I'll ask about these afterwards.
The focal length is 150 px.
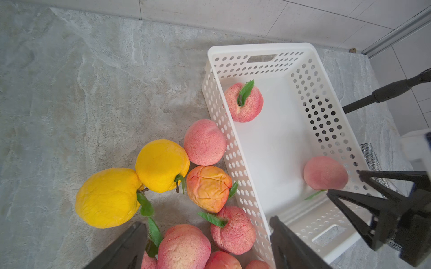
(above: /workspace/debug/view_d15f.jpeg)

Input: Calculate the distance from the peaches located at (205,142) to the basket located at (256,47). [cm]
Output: around 18.4 cm
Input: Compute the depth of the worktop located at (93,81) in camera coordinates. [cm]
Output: around 25.0 cm
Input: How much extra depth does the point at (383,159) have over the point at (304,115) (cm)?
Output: around 7.4 cm
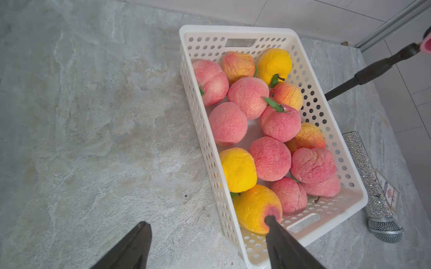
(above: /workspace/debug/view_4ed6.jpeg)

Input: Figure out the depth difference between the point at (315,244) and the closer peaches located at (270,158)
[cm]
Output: around 5.3 cm
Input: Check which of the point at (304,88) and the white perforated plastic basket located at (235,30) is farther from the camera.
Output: the point at (304,88)
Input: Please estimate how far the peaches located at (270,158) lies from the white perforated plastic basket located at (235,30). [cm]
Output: around 21.4 cm
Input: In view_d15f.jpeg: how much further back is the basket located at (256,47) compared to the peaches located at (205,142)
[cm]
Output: around 4.8 cm
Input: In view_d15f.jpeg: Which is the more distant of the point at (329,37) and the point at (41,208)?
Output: the point at (329,37)
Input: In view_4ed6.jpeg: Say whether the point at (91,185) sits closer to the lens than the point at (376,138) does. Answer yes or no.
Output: yes
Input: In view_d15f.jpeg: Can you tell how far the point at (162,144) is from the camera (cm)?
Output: around 20.1 cm
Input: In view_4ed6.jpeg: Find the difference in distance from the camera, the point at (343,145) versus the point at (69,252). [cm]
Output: around 8.1 cm
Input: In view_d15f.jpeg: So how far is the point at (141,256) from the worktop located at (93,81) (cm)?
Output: around 27.3 cm
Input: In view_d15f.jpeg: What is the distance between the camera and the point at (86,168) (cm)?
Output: around 22.0 cm
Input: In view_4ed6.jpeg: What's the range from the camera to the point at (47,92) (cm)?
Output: around 23.0 cm
